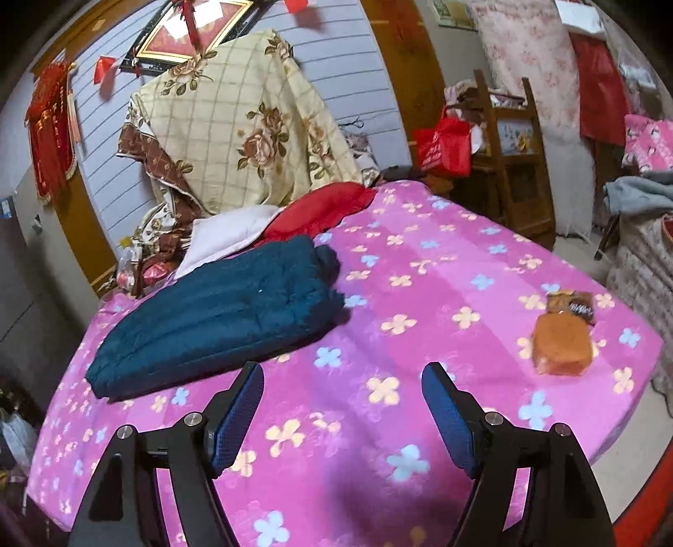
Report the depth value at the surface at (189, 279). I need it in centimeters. about 47.4 centimeters
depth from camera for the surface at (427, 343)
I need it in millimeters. about 305 millimeters
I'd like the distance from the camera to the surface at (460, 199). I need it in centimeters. about 106.3 centimeters
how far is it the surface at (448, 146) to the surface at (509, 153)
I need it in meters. about 0.290 meters
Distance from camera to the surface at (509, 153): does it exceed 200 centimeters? no
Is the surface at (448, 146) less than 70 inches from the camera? yes
